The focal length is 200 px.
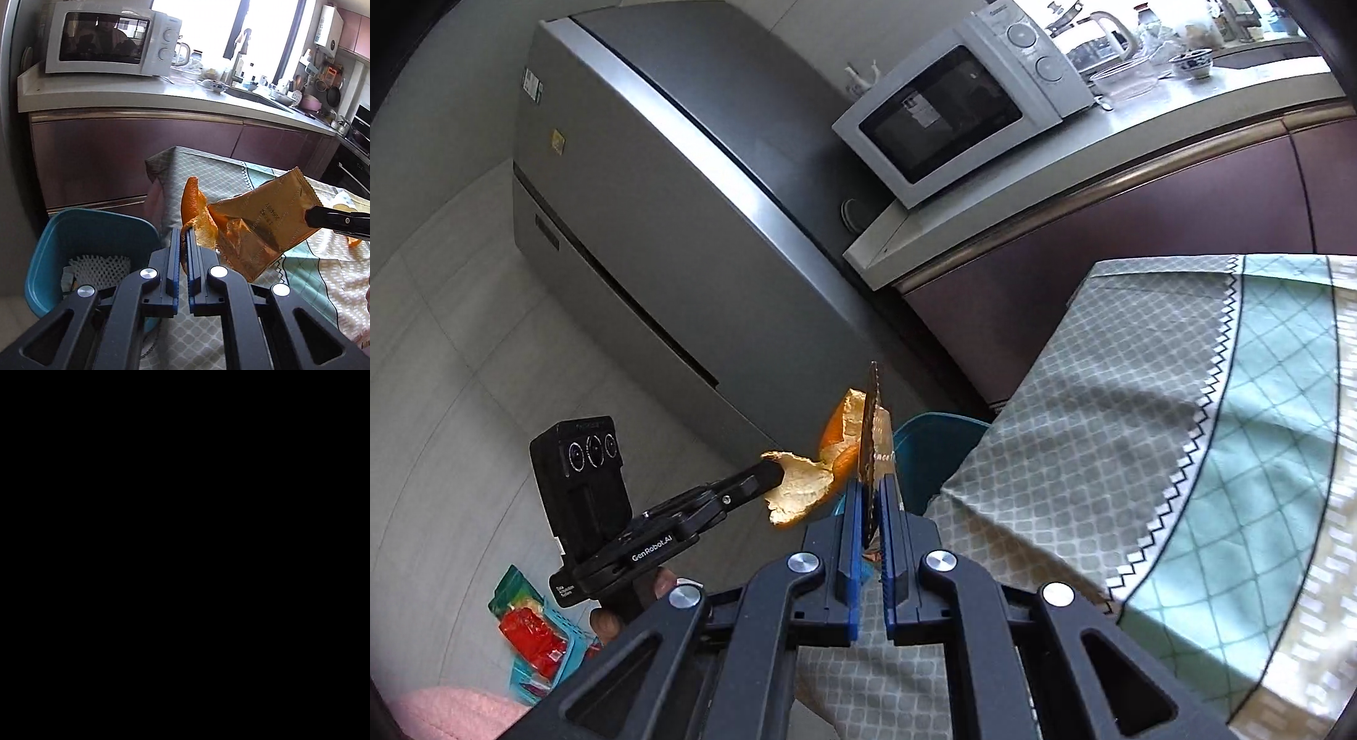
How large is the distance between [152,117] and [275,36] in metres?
1.615

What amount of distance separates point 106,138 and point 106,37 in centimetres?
33.7

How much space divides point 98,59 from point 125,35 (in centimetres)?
11.5

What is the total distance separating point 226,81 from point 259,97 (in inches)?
12.00

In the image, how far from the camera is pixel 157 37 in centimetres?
52.3

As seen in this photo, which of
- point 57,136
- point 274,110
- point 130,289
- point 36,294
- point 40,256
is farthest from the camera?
point 274,110

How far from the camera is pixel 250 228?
163 mm

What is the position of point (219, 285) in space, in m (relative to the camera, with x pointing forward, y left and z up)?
(0.073, -0.014, -0.040)

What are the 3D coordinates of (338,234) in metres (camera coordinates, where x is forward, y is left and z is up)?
(0.359, -0.358, -0.118)

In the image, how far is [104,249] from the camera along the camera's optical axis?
332 millimetres

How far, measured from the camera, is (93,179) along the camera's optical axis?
0.558 meters

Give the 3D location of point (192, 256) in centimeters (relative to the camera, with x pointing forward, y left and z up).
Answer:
(9.4, -0.4, -3.4)

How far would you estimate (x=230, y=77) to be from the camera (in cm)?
112.9

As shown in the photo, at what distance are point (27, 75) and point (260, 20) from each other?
5.398ft

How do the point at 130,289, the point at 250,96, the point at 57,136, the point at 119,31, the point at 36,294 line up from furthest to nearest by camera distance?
the point at 250,96 > the point at 119,31 > the point at 57,136 > the point at 36,294 > the point at 130,289

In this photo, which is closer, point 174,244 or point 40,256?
point 174,244

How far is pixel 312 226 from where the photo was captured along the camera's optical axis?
0.508ft

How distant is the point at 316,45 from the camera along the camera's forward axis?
4.349 feet

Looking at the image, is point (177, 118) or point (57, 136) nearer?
point (57, 136)

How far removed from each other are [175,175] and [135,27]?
51.0 cm

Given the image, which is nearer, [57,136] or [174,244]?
[174,244]

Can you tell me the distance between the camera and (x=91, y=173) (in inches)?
21.32

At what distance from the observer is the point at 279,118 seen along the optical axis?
0.840 m
